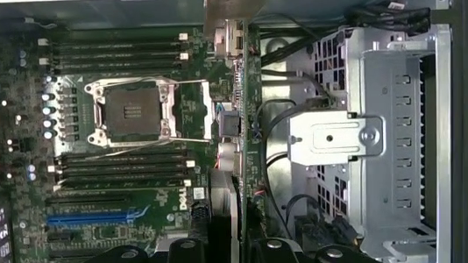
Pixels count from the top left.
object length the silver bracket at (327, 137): 84 millimeters
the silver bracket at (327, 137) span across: 48 millimeters
